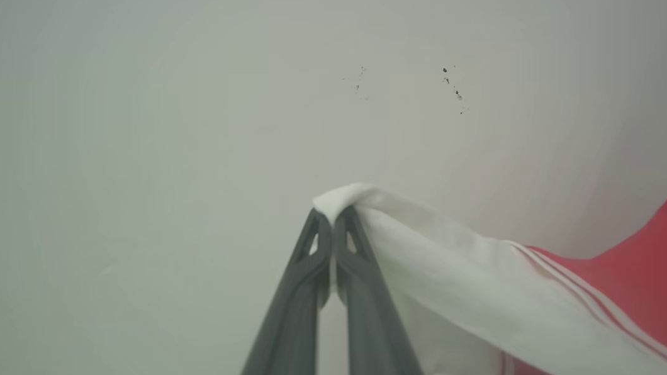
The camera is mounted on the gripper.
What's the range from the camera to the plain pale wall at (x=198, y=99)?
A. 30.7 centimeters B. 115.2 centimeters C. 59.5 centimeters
A
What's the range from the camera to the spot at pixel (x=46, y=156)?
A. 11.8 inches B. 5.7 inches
A
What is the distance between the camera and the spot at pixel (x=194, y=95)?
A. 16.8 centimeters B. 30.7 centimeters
B
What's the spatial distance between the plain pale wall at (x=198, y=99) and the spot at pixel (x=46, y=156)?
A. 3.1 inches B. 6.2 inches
B
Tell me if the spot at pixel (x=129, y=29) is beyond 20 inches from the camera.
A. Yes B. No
B
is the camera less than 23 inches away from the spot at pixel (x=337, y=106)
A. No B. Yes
B
